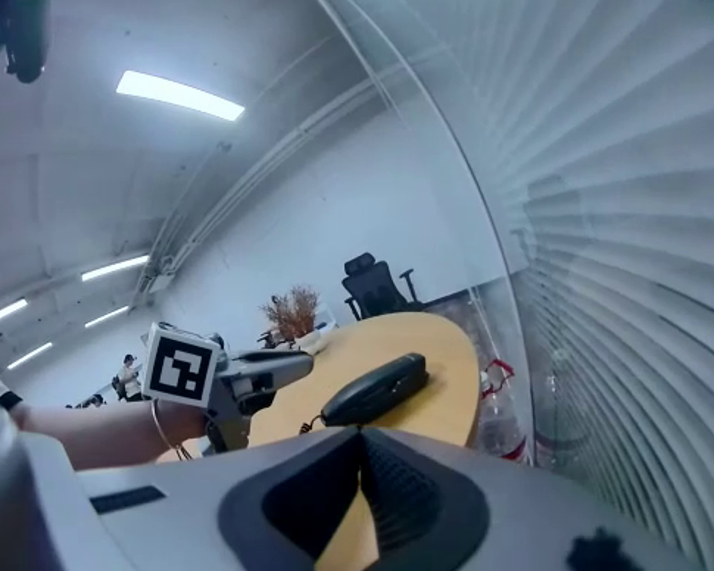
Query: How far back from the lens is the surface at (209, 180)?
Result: 129.2 in
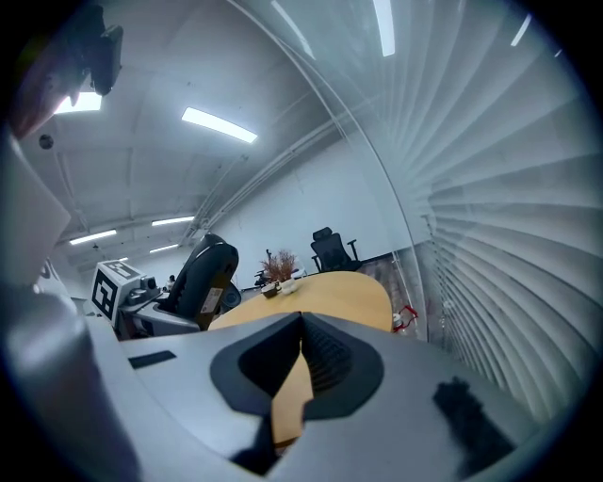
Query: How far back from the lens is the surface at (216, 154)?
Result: 116.7 in
